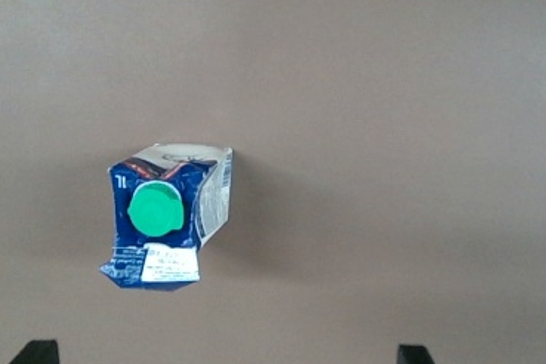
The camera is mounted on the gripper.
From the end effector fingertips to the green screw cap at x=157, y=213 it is 19 cm.
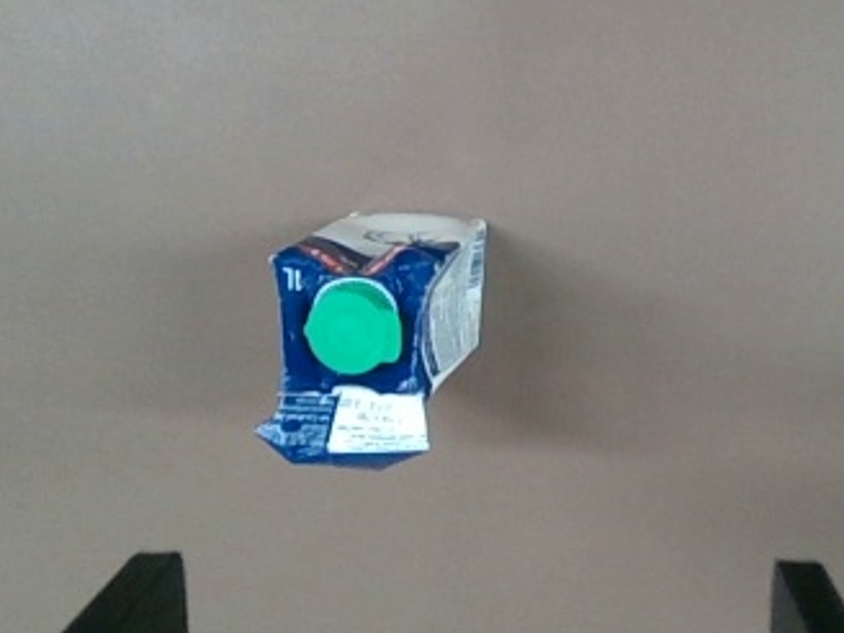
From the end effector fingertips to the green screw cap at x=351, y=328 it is 19 cm.
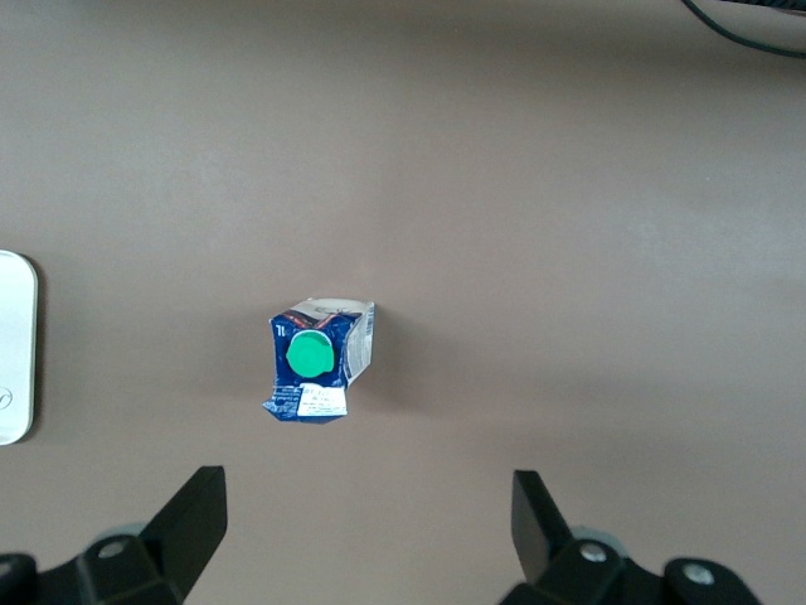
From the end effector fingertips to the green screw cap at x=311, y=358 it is 19 cm.
